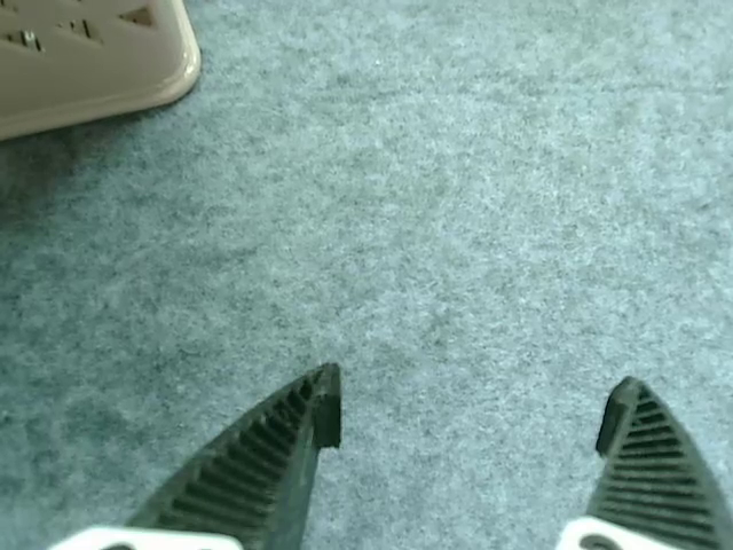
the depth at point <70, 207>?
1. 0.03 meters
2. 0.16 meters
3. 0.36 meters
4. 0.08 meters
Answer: 2
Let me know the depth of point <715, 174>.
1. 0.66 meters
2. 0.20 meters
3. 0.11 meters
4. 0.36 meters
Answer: 2
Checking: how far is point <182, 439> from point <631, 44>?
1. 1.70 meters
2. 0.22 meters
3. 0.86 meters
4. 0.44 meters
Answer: 2
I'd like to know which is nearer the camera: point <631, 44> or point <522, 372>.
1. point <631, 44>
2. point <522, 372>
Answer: 2
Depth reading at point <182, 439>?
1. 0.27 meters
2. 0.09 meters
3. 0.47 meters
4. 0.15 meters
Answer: 4
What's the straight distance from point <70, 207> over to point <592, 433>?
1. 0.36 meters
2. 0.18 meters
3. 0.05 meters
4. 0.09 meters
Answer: 2
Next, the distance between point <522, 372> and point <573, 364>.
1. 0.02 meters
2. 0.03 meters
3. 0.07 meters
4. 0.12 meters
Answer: 1
